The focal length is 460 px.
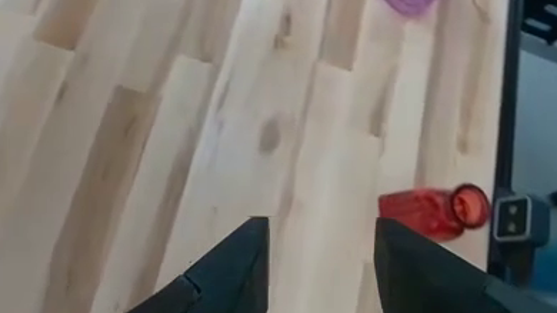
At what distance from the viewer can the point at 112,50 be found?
0.436 metres

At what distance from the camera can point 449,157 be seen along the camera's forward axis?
1.621 feet

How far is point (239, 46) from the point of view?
0.469 meters

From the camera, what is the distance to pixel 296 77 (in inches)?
18.70

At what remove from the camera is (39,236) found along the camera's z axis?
0.380m

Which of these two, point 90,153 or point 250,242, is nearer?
point 250,242

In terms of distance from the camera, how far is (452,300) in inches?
2.67

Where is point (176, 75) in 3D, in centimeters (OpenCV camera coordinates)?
(-9.8, -7.8, 44.5)

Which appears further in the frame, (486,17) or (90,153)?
(486,17)

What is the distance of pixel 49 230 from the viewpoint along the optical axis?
38.3cm

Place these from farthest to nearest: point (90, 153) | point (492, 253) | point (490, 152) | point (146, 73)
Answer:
point (490, 152), point (492, 253), point (146, 73), point (90, 153)

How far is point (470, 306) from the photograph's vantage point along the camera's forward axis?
0.065 meters

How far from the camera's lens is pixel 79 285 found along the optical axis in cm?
37.9

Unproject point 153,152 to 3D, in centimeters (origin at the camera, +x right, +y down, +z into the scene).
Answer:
(-11.3, -0.4, 42.1)

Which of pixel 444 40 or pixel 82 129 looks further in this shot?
pixel 444 40

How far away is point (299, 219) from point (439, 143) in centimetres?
18.0

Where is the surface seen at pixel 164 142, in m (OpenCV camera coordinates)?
(-0.104, -0.013, 0.425)

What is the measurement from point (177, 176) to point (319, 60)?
191 mm

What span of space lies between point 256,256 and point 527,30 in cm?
85.9

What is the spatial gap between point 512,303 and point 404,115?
44.6cm

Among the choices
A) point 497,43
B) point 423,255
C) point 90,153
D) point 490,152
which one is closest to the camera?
point 423,255

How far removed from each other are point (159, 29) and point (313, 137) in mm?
184

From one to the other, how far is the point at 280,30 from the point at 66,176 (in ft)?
0.826
